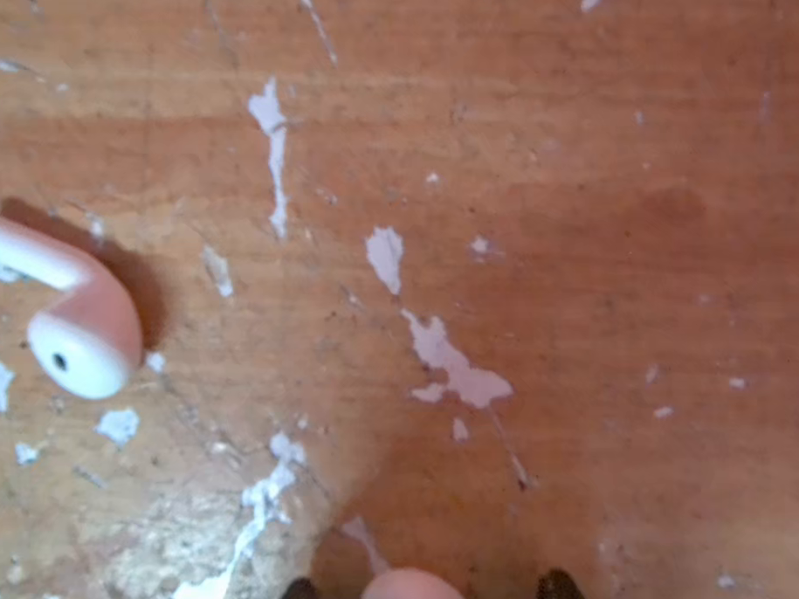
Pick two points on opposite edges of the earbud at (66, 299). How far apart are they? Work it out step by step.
Actual size ≈ 3.1 cm
Edge pixels: (21, 224), (120, 388)
Size in the image = √((120 − 21)² + (388 − 224)²) = 192 px
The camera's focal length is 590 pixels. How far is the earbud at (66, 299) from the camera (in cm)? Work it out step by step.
Depth = focal length × actual size ÷ size in the image = 590 × 3.1 ÷ 192 = 9.5 cm
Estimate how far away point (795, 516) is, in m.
0.097
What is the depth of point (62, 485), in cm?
9.9
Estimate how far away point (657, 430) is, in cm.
9.6
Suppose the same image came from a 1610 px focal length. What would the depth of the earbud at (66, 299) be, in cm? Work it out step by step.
Depth = focal length × actual size ÷ size in the image = 1610 × 3.1 ÷ 192 = 26.0 cm
